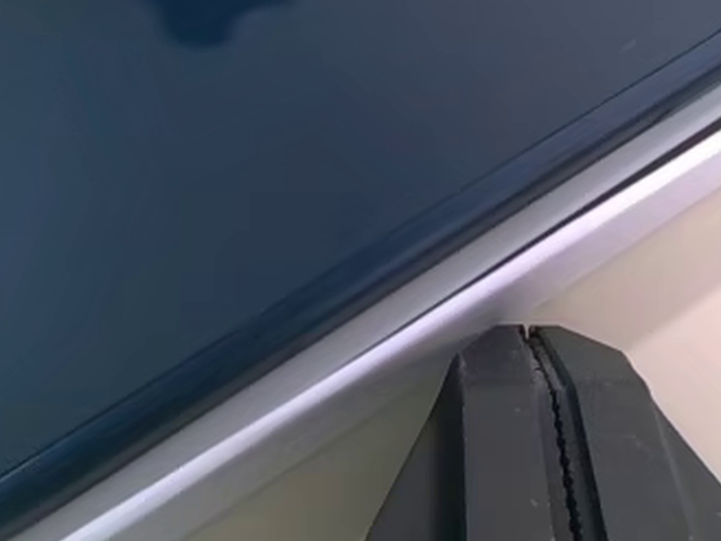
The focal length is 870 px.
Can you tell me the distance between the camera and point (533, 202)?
0.303ft

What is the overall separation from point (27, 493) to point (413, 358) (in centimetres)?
3.9

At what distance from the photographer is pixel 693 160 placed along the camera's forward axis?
0.321ft

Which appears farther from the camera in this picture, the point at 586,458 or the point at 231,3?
the point at 231,3

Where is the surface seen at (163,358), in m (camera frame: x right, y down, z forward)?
(-0.018, 0.008, 0.084)

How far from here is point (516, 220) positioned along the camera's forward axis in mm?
93

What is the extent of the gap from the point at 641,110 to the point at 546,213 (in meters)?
0.016

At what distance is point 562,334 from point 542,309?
0.018 meters

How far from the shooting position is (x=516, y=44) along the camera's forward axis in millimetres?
97

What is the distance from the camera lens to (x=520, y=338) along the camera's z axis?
0.086 meters

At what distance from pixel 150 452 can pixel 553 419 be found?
39 millimetres

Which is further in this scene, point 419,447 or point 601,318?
point 601,318

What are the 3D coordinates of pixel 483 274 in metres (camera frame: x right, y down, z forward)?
(0.013, 0.000, 0.092)

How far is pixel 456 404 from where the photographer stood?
7.5 centimetres

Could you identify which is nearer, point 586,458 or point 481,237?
point 586,458

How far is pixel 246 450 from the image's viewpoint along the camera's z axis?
0.086 meters

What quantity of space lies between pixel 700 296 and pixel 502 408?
5.1 cm

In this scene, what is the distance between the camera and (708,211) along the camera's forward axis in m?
0.115

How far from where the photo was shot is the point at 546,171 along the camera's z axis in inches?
3.59

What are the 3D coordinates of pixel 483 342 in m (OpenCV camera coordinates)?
(0.012, 0.007, 0.084)
